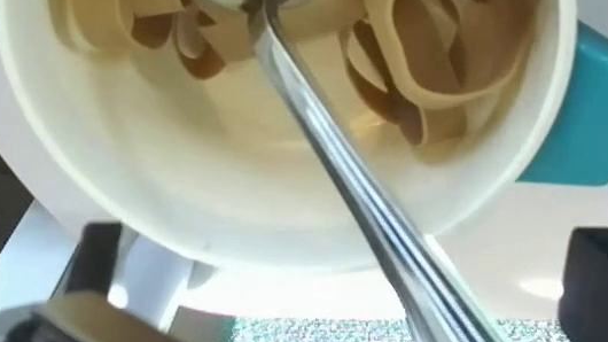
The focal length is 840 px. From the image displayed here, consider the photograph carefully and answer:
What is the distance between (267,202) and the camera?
0.701 ft

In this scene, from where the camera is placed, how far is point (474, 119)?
19.4 centimetres

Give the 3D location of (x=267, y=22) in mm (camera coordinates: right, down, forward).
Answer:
(-8, -34, 190)

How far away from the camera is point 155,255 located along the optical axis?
32.3cm

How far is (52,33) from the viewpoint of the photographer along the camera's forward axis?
18.8 centimetres

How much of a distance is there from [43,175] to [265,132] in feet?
0.429

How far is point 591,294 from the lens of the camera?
164 millimetres

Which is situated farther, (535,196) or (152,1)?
(535,196)

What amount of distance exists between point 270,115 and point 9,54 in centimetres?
6.8

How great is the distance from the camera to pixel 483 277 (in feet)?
1.018

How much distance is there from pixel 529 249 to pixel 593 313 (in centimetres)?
13.9

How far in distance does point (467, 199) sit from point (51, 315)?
105mm

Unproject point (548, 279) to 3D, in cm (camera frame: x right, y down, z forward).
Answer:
(8.3, 3.7, 30.6)

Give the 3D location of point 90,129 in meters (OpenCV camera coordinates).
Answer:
(-0.052, -0.010, 0.199)

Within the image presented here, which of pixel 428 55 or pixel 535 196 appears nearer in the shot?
pixel 428 55

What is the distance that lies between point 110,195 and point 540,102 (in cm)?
9.8

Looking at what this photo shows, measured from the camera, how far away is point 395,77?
7.43 inches

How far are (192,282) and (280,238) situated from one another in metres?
0.131

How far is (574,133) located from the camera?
18.3cm

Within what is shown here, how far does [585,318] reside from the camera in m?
0.166
